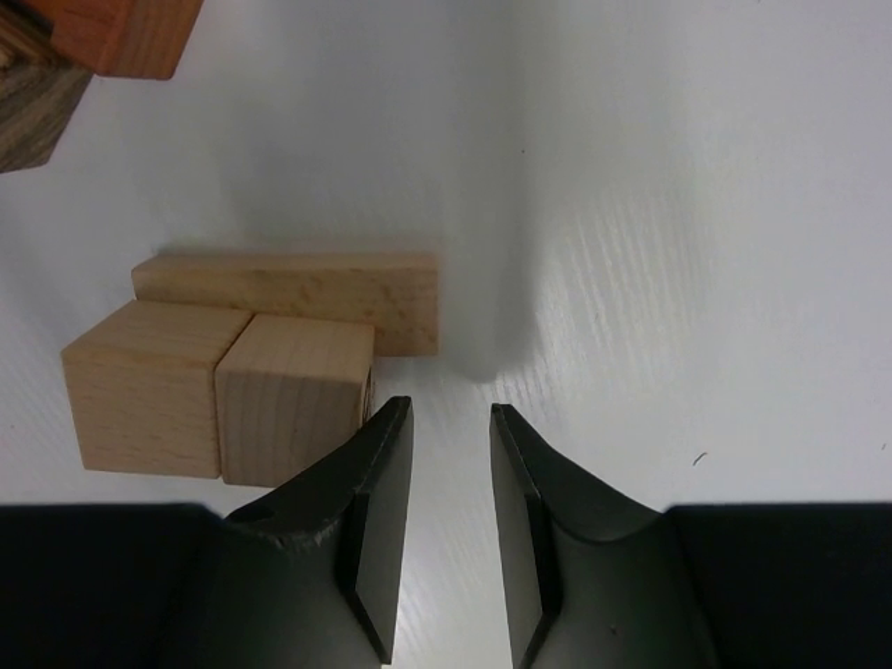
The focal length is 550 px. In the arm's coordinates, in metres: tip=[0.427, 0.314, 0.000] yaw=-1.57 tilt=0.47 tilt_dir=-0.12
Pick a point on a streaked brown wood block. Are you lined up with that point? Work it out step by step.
Streaked brown wood block: pixel (296, 375)
Spot straight below the gripper: (443, 393)
Offset right in the image ≈ -0.032 m
Offset up in the image ≈ 0.027 m
Image right, in the arm's axes = (cos(yaw), sin(yaw)) = (cos(-1.57), sin(-1.57)) = (0.001, -1.000)
Image up, in the arm's axes = (-sin(yaw), cos(yaw)) = (1.000, 0.001)
Move = offset right * image right + offset up * image up = -0.032 * (0.001, -1.000) + 0.027 * (1.000, 0.001) = (0.027, 0.032) m
Goal = tip + move = (0.427, 0.314) + (0.027, 0.032) = (0.454, 0.346) m
Length of the move = sqrt(0.027^2 + 0.032^2) = 0.042 m
Lined up (within 0.02 m)? 0.042 >= 0.02, so no
